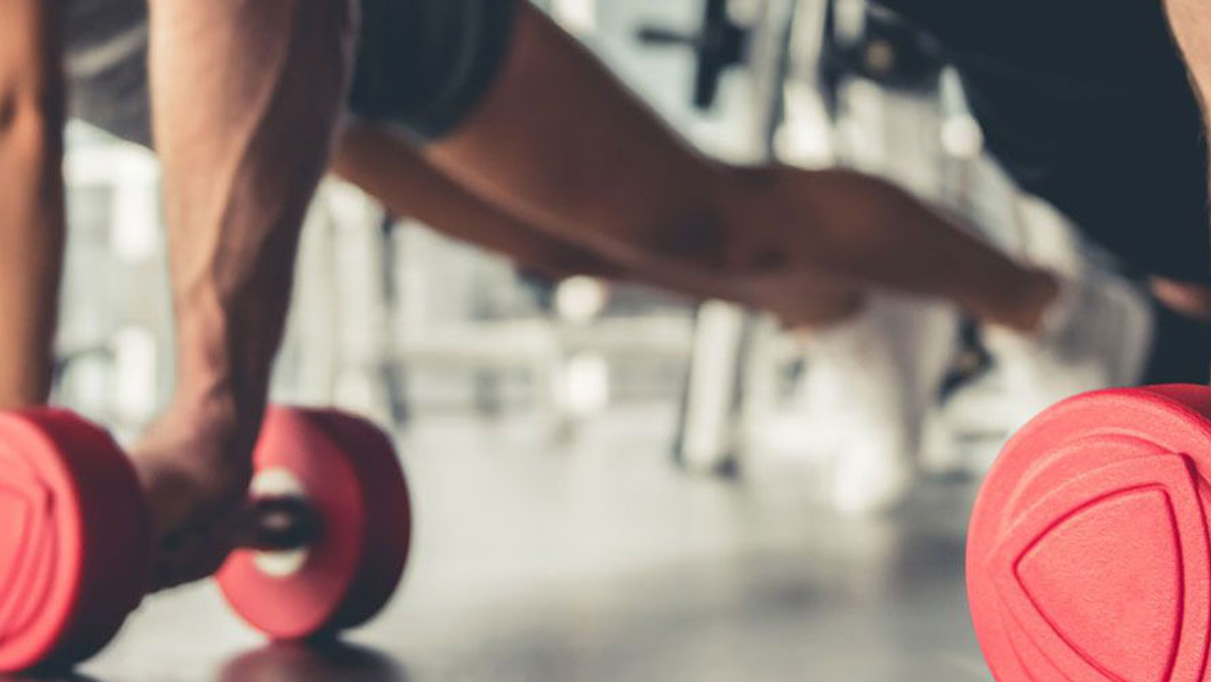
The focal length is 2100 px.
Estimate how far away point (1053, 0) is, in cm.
130.7
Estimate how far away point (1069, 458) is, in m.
0.899
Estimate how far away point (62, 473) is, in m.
1.079
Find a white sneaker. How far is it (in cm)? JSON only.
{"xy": [878, 393], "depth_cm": 218.0}
